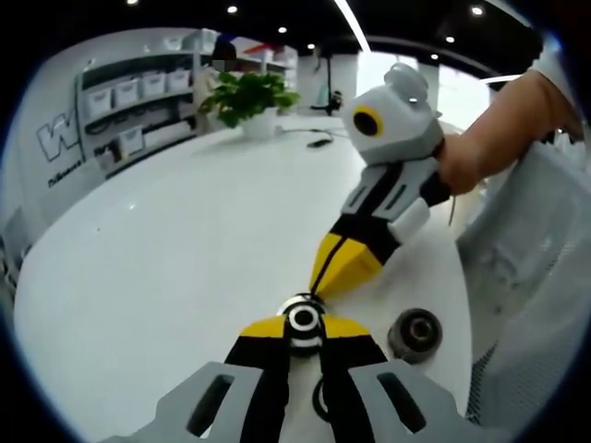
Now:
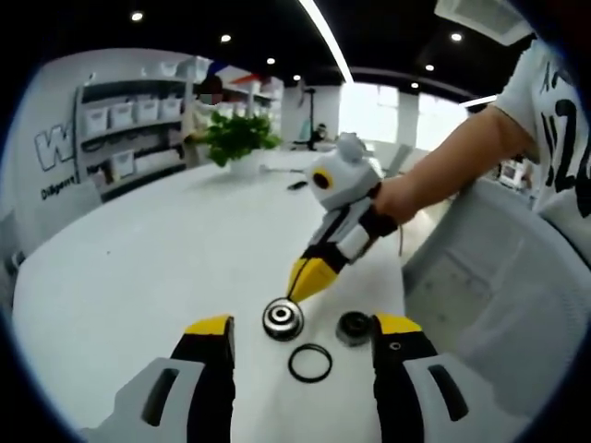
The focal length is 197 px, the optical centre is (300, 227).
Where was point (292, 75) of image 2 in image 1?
[306, 44]
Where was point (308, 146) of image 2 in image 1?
[327, 111]
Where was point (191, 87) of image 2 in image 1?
[199, 58]
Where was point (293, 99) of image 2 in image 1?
[308, 66]
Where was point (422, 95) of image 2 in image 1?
[442, 67]
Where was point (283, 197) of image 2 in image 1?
[304, 156]
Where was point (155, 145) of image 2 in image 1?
[165, 119]
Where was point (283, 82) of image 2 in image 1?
[297, 51]
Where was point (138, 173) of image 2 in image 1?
[147, 149]
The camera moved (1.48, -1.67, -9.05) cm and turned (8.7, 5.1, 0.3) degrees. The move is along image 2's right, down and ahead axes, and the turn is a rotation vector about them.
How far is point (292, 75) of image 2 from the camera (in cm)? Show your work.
Match in image 1: (306, 44)
Lens distortion: too large to triangulate
Depth: about 401.1 cm
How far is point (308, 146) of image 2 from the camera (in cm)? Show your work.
Match in image 1: (327, 111)
Lens distortion: too large to triangulate
Depth: about 206.1 cm
